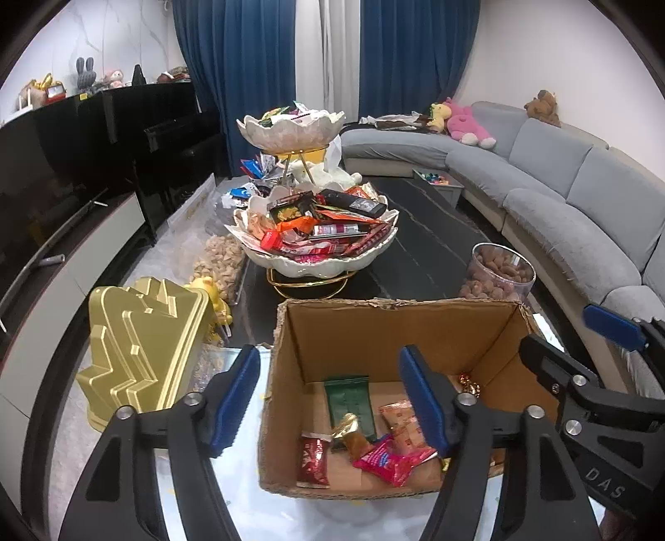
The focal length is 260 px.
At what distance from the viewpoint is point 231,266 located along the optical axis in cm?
47.2

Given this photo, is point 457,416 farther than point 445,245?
No

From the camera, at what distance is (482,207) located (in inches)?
48.80

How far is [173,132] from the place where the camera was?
1.235m

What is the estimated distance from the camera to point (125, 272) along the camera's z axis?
113.2 cm

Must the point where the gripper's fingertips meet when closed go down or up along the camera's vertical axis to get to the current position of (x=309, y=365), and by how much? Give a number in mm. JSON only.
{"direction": "down", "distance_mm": 57}

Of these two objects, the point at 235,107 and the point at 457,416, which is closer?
the point at 457,416

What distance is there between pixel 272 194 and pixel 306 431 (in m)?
0.435

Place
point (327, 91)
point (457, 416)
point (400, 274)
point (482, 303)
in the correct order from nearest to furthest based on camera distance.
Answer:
point (457, 416) < point (482, 303) < point (400, 274) < point (327, 91)

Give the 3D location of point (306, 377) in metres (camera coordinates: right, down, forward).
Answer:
(-0.028, 0.113, 0.293)

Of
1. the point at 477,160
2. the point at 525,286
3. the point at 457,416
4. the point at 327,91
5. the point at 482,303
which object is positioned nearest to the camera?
the point at 457,416

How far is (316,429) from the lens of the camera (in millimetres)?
256

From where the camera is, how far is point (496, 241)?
122.6 cm

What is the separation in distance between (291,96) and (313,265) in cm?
222.3

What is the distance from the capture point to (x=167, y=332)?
0.221 metres

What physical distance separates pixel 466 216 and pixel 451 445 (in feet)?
5.916

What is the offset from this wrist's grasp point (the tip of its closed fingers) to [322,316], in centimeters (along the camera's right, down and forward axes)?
(-0.6, -0.6, 8.7)

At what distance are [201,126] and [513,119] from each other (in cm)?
258.2

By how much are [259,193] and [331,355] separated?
0.505 meters

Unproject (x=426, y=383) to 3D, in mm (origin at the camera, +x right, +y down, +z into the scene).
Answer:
(37, 38, 87)

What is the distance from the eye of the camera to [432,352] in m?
0.254

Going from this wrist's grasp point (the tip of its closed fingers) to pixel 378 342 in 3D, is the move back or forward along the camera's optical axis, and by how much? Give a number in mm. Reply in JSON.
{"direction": "forward", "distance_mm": 110}

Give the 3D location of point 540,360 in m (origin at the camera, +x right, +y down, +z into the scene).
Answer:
(0.107, 0.039, 0.092)

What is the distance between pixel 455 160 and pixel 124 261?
7.021 feet

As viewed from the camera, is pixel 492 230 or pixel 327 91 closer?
pixel 492 230

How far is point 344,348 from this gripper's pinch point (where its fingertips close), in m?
0.123

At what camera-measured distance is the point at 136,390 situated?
0.531 ft
